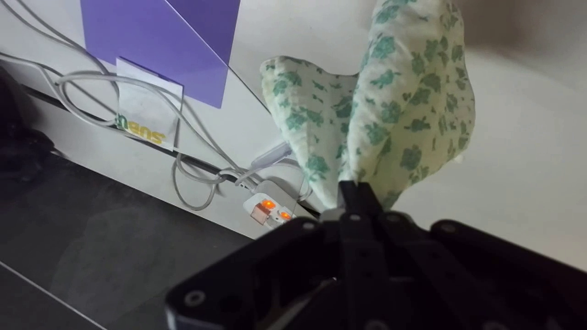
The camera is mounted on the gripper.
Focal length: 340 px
The camera is separated from the surface at <286, 49> by 0.503 m.
From where the picture was taken, the surface at <542, 70> is about 0.438 m away.
Seen from the camera, the surface at <539, 24> lies at a depth of 0.408 m.
The 3D distance between the surface at <534, 57> and the surface at <539, 24> comes to 0.040 m.
Between the surface at <118, 68> and the surface at <371, 307>, the nearer to the camera turns out to be the surface at <371, 307>.
Seen from the camera, of the surface at <534, 57> and the surface at <264, 142> the further one is the surface at <264, 142>.
